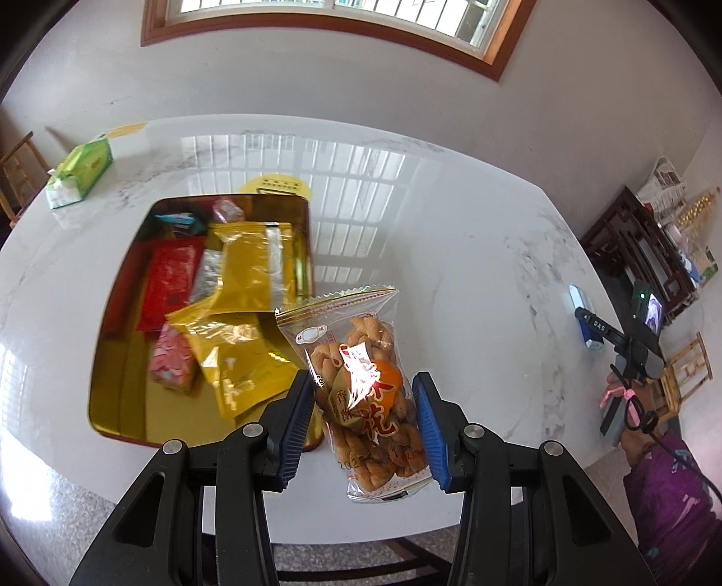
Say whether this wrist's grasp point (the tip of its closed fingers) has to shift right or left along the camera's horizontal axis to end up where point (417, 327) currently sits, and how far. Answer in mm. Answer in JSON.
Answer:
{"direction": "right", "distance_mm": 55}

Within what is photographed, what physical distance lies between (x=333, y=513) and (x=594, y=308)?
551mm

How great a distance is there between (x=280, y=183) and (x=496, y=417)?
392mm

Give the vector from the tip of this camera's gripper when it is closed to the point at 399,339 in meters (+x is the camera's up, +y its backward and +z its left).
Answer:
(0.003, -0.130, -0.035)

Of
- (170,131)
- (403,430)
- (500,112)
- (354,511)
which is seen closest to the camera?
(403,430)

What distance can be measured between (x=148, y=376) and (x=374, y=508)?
0.214 meters

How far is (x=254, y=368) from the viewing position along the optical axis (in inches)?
7.27

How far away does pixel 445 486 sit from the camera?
0.062 m

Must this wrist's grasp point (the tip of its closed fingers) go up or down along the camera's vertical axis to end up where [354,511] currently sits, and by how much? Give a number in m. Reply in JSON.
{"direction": "down", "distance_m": 0.121}

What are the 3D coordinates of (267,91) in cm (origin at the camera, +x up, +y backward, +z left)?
(85.0, -81.4, 37.8)

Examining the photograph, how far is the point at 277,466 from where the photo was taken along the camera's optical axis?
0.063m

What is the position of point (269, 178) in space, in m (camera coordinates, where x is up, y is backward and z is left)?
(0.182, -0.353, 0.133)

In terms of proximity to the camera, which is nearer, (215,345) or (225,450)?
(225,450)

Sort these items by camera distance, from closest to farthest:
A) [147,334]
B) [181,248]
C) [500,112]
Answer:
[147,334] → [181,248] → [500,112]

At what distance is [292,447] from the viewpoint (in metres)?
0.075

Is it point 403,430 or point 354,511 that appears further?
point 354,511

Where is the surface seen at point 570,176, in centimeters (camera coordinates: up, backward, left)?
(80.4, -123.7, -130.0)

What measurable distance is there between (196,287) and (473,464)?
0.753ft

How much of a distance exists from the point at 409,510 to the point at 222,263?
24.7cm

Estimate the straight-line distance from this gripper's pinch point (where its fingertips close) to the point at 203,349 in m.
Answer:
0.120

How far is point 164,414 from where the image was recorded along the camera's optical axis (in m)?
0.167

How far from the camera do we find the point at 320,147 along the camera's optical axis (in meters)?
0.436

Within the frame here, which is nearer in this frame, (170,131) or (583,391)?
(583,391)

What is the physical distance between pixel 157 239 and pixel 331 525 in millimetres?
317

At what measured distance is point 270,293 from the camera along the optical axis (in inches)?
8.15

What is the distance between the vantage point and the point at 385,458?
0.305ft

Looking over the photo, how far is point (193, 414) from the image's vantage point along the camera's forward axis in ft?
0.577
